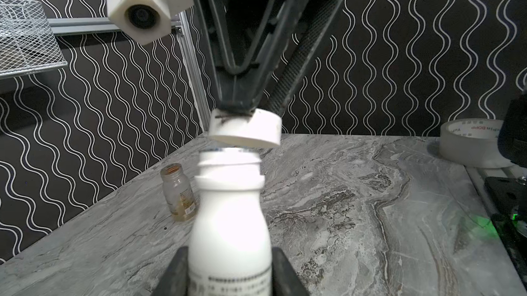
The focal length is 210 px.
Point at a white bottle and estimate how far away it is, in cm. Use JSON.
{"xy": [230, 244], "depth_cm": 7.3}
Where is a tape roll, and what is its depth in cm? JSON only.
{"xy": [459, 146], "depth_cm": 36.4}
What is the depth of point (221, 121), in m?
0.083
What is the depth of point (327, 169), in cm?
44.6
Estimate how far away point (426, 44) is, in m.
0.443
